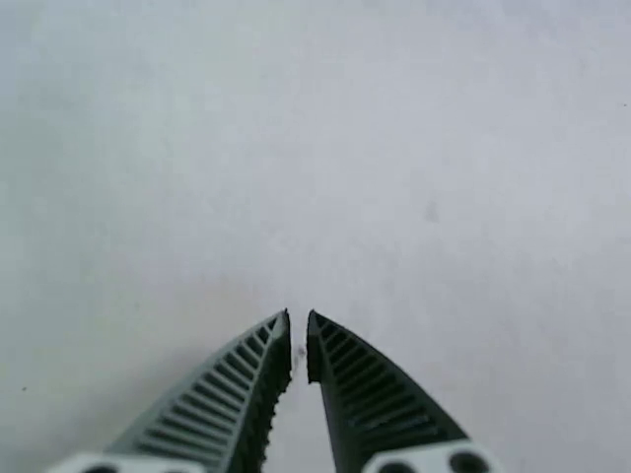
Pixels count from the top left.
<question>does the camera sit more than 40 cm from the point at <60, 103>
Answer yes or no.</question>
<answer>No</answer>
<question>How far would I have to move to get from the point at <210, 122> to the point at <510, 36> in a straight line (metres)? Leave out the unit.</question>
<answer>0.169</answer>
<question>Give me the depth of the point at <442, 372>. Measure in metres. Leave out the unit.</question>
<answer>0.175</answer>
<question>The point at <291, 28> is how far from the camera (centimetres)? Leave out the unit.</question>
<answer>22.9</answer>
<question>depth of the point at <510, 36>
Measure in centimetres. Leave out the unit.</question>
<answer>24.3</answer>
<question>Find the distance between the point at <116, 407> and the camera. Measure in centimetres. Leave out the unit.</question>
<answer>15.8</answer>
